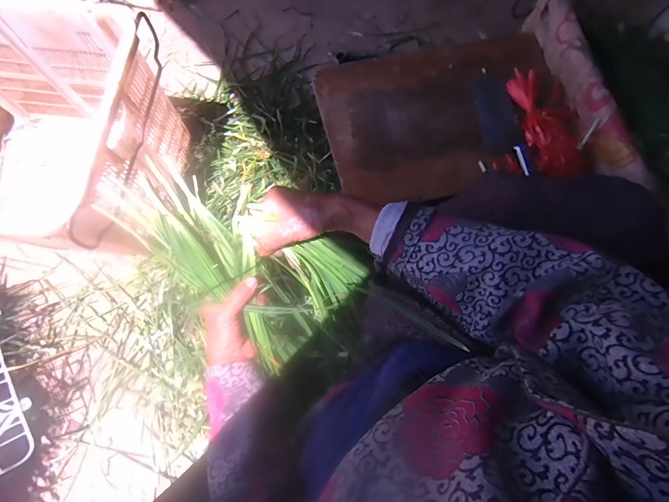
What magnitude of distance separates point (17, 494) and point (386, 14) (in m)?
1.748

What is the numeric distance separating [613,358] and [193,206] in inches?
17.09

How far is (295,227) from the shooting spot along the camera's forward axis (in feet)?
1.196

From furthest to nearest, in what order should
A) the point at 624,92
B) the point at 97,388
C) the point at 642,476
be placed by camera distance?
the point at 97,388 → the point at 624,92 → the point at 642,476

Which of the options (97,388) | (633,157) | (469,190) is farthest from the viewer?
(97,388)

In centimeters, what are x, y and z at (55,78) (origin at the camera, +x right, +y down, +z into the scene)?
(-72.9, -45.2, 83.3)

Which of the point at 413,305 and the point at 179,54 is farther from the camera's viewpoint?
the point at 179,54

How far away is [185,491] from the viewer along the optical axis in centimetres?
35.1

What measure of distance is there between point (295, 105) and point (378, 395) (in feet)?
3.082

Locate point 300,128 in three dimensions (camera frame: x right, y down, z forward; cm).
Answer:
(-10.3, -36.6, 95.2)

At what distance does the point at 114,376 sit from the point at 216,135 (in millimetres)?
722

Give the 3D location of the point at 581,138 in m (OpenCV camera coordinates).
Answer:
(0.510, -0.232, 0.660)

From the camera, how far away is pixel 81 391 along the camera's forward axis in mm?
808

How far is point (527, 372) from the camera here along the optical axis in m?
0.232

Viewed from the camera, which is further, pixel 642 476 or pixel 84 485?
pixel 84 485

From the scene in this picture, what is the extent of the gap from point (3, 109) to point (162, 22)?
57.1 centimetres

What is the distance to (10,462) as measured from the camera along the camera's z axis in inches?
25.18

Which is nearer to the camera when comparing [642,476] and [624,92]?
[642,476]

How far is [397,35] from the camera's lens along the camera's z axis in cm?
113.9

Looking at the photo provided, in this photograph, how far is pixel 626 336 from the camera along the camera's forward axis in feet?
0.701

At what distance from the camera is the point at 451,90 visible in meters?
0.684

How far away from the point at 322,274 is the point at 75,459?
0.839 metres

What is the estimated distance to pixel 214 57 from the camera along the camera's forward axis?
1084mm
